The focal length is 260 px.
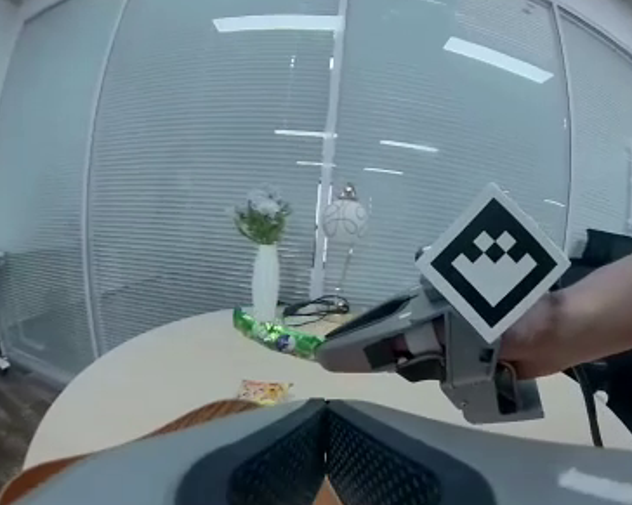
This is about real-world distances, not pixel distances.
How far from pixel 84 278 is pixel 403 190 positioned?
147.2 centimetres

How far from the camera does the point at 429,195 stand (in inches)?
36.53

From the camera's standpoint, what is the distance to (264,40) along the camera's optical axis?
0.913m

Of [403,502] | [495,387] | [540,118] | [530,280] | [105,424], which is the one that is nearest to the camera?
[403,502]

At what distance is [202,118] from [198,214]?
1.261ft

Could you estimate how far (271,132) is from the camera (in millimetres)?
943

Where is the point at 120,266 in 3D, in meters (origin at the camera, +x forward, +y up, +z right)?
(1.009, -0.048, -0.865)

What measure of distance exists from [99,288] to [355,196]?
120.6cm

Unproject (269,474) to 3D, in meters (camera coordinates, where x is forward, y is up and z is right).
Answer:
(0.063, -0.067, -0.014)

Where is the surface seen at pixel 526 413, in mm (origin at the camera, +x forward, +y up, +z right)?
(141, -117, 157)

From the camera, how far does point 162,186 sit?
97.4 cm

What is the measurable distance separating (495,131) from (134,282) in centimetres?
163.8

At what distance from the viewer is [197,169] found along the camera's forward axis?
37.97 inches

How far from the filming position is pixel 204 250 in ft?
3.237

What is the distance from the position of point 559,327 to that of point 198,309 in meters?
1.102

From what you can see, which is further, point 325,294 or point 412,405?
point 325,294

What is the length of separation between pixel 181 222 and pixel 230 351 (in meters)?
0.683

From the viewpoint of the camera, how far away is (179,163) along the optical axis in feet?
3.166

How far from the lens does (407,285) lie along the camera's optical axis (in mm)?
955

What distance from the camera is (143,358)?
41.8 centimetres

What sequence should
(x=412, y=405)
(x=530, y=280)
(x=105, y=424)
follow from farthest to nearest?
(x=412, y=405), (x=105, y=424), (x=530, y=280)

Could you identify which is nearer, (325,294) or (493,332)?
(493,332)

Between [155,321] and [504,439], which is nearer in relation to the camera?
[504,439]
